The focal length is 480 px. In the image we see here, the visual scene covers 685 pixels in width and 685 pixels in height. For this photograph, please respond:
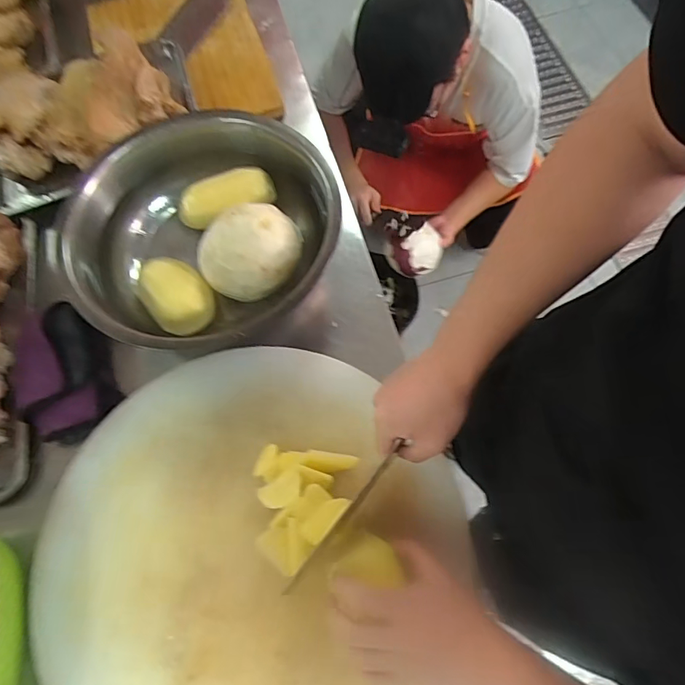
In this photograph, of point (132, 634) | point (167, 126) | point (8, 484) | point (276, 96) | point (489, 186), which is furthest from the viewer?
point (489, 186)

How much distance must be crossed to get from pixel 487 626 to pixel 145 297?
0.524 m

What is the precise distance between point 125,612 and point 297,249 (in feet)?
1.462

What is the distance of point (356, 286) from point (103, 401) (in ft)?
1.195

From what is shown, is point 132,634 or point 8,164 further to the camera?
point 8,164

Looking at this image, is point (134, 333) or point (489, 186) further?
point (489, 186)

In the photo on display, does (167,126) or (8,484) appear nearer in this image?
(8,484)

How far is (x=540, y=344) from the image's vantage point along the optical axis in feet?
1.471

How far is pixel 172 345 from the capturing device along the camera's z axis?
0.538m

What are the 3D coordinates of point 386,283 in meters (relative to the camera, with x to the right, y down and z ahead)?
(0.128, -0.171, 1.391)

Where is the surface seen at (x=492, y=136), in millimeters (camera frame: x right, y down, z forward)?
(347, -478, 1108)

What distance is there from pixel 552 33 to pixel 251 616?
2543mm

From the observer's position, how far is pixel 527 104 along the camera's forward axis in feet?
3.230

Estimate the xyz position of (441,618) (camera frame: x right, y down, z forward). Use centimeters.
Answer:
(8.5, 23.6, 40.9)

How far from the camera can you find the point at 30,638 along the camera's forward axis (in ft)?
1.607

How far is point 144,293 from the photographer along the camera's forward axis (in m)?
0.619

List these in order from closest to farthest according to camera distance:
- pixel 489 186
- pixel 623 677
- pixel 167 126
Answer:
pixel 623 677 < pixel 167 126 < pixel 489 186

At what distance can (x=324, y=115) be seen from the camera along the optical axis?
48.65 inches

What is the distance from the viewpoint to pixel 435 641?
15.82 inches

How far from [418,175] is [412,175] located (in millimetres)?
20

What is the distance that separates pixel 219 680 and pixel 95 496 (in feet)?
0.756

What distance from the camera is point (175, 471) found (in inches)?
21.49

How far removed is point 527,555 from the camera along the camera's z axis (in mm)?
468
